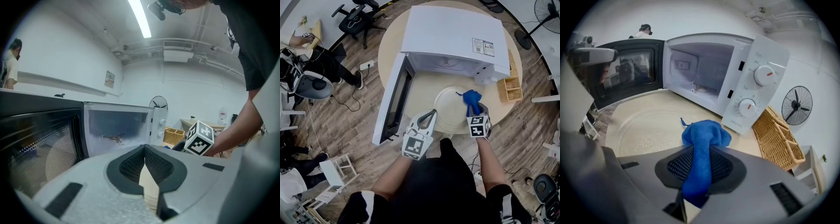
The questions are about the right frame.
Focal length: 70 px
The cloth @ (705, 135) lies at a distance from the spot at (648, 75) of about 35.1 cm.
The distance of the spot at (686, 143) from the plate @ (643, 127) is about 13.6 cm.
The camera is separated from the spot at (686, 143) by 11.2 cm.
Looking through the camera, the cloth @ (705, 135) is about 10.1 cm away.
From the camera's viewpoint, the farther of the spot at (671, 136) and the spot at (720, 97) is the spot at (720, 97).
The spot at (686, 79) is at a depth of 40.4 cm.
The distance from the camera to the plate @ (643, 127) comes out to 14.4 cm.
